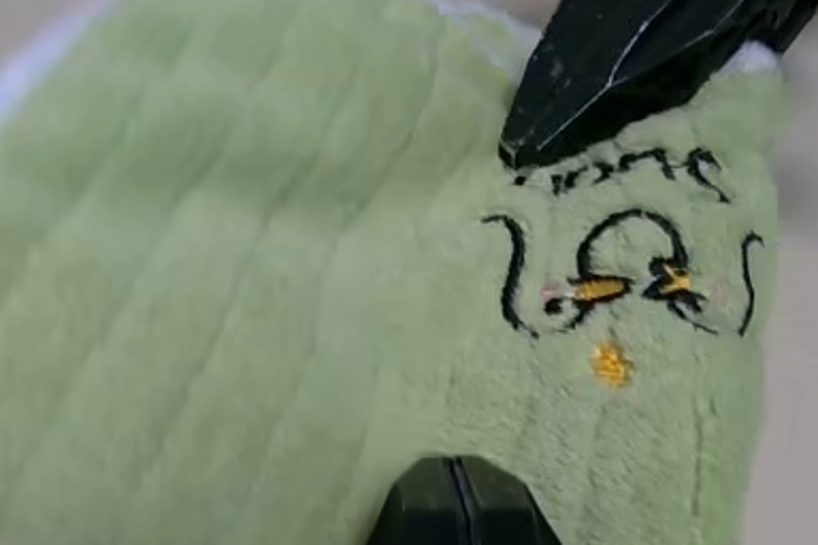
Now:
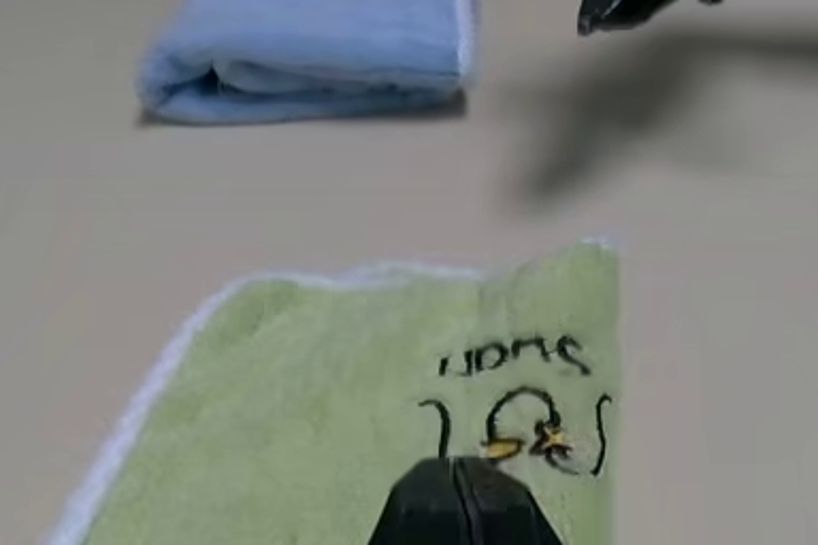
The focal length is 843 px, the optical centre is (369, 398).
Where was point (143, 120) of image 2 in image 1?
out of view
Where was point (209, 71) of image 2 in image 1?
out of view
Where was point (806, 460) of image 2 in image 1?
out of view
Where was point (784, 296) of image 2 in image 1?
out of view
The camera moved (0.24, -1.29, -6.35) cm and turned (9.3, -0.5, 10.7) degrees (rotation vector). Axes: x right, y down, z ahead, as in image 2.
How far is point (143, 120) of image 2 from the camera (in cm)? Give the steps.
In image 1: out of view, so can't triangulate
Depth by eye ≈ 45.0 cm
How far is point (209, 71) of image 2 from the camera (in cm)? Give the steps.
In image 1: out of view, so can't triangulate
Depth by eye ≈ 45.8 cm
